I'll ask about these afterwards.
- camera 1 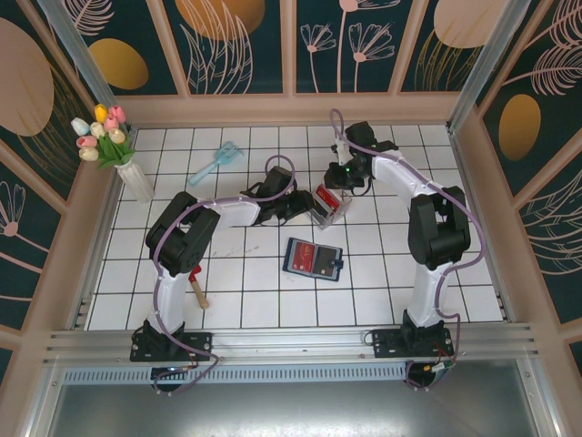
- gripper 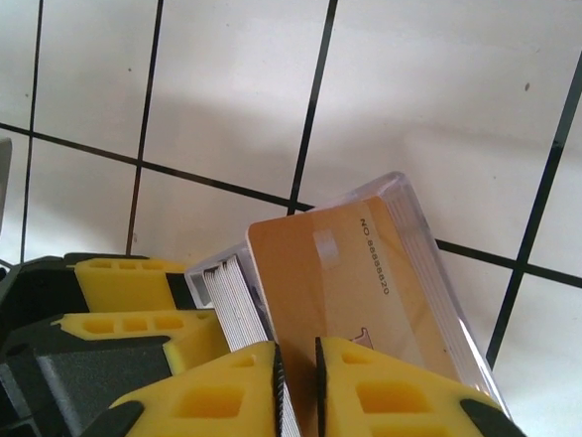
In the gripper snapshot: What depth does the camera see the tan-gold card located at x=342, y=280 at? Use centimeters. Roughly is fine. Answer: ~11 centimetres
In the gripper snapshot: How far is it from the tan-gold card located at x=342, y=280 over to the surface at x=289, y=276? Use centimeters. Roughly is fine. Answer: ~2 centimetres
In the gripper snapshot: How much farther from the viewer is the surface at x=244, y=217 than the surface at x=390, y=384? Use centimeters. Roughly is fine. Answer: ~13 centimetres
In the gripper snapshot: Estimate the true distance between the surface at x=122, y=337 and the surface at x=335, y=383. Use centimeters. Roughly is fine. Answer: ~9 centimetres
